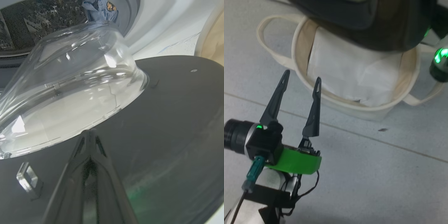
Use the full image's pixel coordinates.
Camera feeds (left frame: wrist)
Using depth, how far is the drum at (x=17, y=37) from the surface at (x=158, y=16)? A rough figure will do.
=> Roughly 348 millimeters.
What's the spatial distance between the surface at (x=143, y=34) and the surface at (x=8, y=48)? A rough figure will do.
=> Roughly 324 millimeters.
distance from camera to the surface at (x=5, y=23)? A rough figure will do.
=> Roughly 372 millimeters.
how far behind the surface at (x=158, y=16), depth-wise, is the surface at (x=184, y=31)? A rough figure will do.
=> Roughly 89 millimeters.
